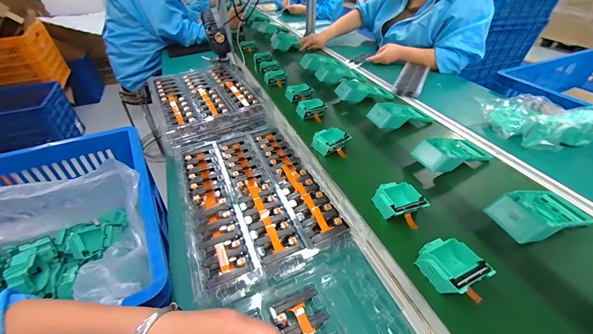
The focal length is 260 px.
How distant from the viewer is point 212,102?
0.691 meters

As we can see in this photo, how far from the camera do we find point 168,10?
1259 mm

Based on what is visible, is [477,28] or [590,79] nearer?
[477,28]

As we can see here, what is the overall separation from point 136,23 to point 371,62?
1151 millimetres

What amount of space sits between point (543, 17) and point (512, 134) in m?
2.023

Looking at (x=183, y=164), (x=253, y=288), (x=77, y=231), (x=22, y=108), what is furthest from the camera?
(x=22, y=108)

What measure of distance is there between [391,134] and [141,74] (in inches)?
52.17

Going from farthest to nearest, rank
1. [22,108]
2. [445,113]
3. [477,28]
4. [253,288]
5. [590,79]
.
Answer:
[22,108] > [590,79] > [477,28] > [445,113] > [253,288]

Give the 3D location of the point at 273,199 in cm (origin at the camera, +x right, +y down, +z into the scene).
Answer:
(-4.2, 5.9, 47.7)

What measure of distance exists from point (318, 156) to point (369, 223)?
0.225 m

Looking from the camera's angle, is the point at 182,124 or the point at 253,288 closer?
the point at 253,288

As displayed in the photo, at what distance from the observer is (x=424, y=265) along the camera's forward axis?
0.403 metres

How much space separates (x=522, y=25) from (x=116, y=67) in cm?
264.7

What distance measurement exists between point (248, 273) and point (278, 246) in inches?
2.35

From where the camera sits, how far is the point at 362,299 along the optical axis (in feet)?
1.225

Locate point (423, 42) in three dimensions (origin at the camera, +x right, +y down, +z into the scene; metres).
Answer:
(0.555, -0.545, 1.130)

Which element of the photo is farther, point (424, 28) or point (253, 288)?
point (424, 28)

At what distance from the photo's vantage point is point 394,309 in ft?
1.147

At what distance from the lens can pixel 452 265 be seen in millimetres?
406

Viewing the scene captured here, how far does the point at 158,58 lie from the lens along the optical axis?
1.354m

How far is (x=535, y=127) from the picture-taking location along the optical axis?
0.647 m

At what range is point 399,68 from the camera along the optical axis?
3.642 feet

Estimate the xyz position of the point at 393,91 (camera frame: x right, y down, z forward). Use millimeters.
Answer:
(344, -269, 918)
